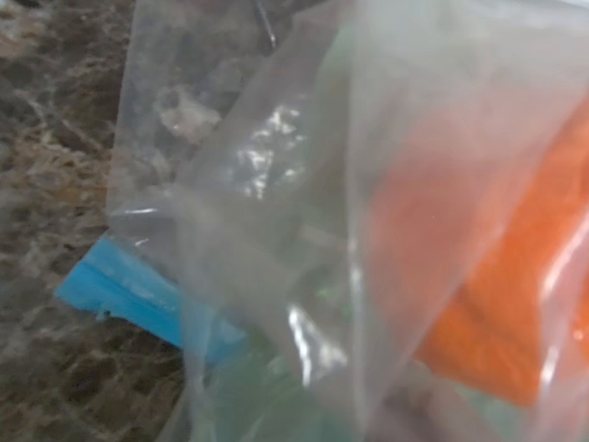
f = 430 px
How far away from the viewer does the point at (220, 85) sit, in cm? Digits only.
Answer:
12.9
From where this photo was taken, how far away is the point at (155, 85), in cm? Digits only.
Answer:
12.6
the camera and the point at (52, 250) less than 20 centimetres apart? Yes or no?
Answer:
yes
What's the distance between the point at (213, 345) and the point at (52, 250), in cm? Digits only.
Answer:
4.3
how far between the point at (220, 85) and the point at (155, 85)
[cm] Digits only.
Answer:
1.6
distance camera the point at (68, 24)
[cm] Digits only.
Answer:
12.3
Range to the point at (15, 299), in cm? Digits only.
Answer:
11.9
How far is the point at (98, 309) to the point at (15, 299), in cm? Digits only.
Answer:
1.6
